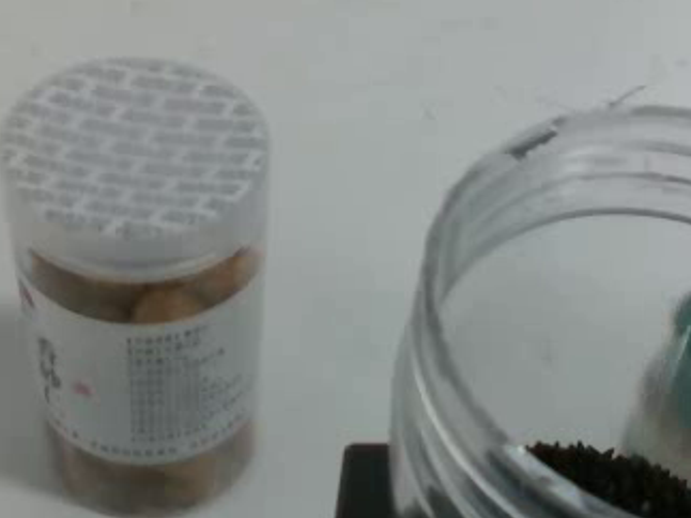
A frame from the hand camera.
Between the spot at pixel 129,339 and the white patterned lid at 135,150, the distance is 4.6 cm.
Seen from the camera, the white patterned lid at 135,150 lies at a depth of 31.3 cm.
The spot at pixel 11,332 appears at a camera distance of 42.4 cm.
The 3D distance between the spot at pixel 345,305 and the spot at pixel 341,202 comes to 5.1 cm.
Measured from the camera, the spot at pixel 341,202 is 47.9 cm away.
